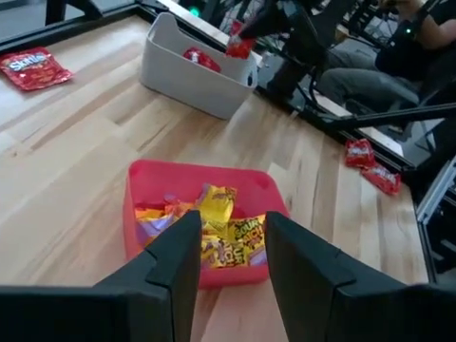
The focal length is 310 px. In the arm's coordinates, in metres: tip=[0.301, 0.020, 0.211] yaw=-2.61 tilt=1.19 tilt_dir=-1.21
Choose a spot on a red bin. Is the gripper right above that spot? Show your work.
Red bin: pixel (141, 185)
Spot straight below the gripper: below the image
Offset right in the image ~ -0.017 m
Offset up in the image ~ 0.172 m
Image right, in the arm's axes = (cos(yaw), sin(yaw)) = (cos(-2.61), sin(-2.61)) = (-0.862, -0.507)
Image up, in the arm's axes = (-sin(yaw), cos(yaw)) = (0.507, -0.862)
Move = offset right * image right + offset up * image up = -0.017 * (-0.862, -0.507) + 0.172 * (0.507, -0.862) = (0.102, -0.140) m
Target = tip + move = (0.301, 0.020) + (0.102, -0.140) = (0.403, -0.120) m
Length of the move = sqrt(0.102**2 + (-0.140)**2) = 0.173 m
Lined up (within 0.02 m)? 0.173 >= 0.02, so no
